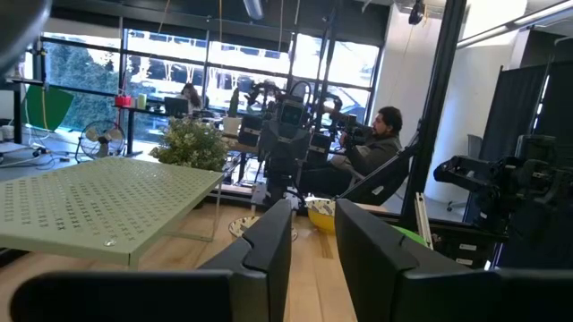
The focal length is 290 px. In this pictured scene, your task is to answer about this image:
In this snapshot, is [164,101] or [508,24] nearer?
[508,24]

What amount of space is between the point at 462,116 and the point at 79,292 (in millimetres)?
3974

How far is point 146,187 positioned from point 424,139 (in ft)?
2.104

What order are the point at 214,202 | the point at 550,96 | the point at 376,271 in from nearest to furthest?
the point at 376,271
the point at 214,202
the point at 550,96

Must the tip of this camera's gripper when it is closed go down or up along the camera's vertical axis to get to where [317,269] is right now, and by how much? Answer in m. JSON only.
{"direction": "down", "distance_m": 0.168}

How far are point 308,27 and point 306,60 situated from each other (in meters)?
0.406

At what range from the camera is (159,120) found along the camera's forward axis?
3787 millimetres

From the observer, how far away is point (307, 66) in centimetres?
369.9

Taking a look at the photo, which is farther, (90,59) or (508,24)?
(90,59)

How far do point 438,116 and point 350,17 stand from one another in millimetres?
3436

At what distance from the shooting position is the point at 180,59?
3.737 metres

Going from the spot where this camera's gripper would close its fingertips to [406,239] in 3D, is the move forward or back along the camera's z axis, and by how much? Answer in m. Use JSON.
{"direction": "back", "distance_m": 0.036}

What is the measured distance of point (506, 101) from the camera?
2.624m

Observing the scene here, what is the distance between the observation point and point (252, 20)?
143.97 inches

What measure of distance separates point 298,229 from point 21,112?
4531 millimetres

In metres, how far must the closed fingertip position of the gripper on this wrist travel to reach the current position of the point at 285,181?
0.655

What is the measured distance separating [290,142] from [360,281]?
1.659 ft

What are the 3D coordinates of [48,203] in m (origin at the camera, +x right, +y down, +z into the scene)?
(-0.250, 0.041, 0.299)

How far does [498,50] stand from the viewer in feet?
9.734

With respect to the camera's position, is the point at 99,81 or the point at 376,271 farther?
the point at 99,81

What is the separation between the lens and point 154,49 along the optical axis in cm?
373.1

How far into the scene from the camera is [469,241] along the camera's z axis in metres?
0.773

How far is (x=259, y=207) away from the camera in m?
0.750

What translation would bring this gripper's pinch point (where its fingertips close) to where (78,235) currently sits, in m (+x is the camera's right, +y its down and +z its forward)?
(-0.191, 0.042, 0.137)

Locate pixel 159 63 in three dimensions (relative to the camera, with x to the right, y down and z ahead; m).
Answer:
(-1.672, -1.315, 3.746)

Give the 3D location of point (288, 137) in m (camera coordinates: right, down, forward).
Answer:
(0.000, -0.055, 0.591)

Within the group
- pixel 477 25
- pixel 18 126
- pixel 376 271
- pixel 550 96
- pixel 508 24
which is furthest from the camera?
pixel 18 126
